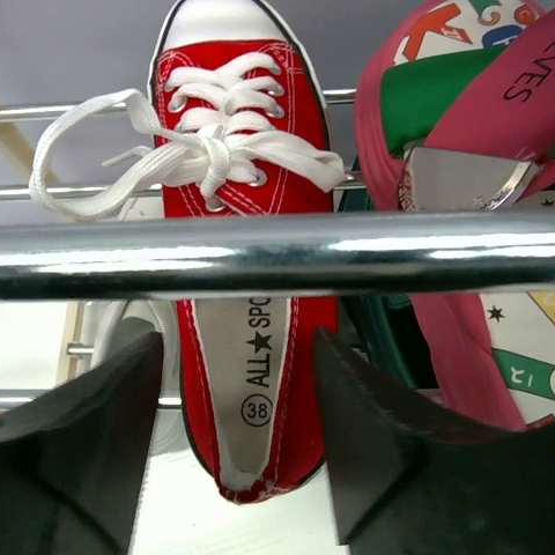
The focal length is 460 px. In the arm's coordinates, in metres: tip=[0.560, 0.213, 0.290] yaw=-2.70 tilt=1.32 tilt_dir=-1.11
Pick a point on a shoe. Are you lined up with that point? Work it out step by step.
Shoe: pixel (236, 121)
Going straight down, the gripper lands at: (237, 339)
Gap right in the picture ≈ 0.001 m
Gap up in the picture ≈ 0.086 m
Picture right, in the arm's axes = (cos(yaw), sin(yaw)) = (cos(-2.70), sin(-2.70)) = (-0.904, -0.427)
Picture up, in the arm's axes = (-sin(yaw), cos(yaw)) = (0.427, -0.904)
Move = gap right × picture right + gap up × picture up = 0.001 × (-0.904, -0.427) + 0.086 × (0.427, -0.904) = (0.036, -0.078) m
Target = tip + move = (0.560, 0.213) + (0.036, -0.078) = (0.596, 0.135) m
Distance to move = √(0.036² + (-0.078)²) = 0.086 m
Lined up (within 0.02 m)? 0.086 ≥ 0.02, so no
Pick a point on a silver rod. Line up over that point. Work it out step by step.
Silver rod: pixel (17, 112)
Going straight down, the gripper lands at: (237, 339)
Gap right in the picture ≈ -0.139 m
Gap up in the picture ≈ 0.161 m
Picture right, in the arm's axes = (cos(yaw), sin(yaw)) = (cos(-2.70), sin(-2.70)) = (-0.904, -0.427)
Picture up, in the arm's axes = (-sin(yaw), cos(yaw)) = (0.427, -0.904)
Move = gap right × picture right + gap up × picture up = -0.139 × (-0.904, -0.427) + 0.161 × (0.427, -0.904) = (0.194, -0.086) m
Target = tip + move = (0.560, 0.213) + (0.194, -0.086) = (0.754, 0.127) m
Distance to move = √(0.194² + (-0.086)²) = 0.212 m
Lined up before the move (within 0.02 m)? 0.212 ≥ 0.02, so no
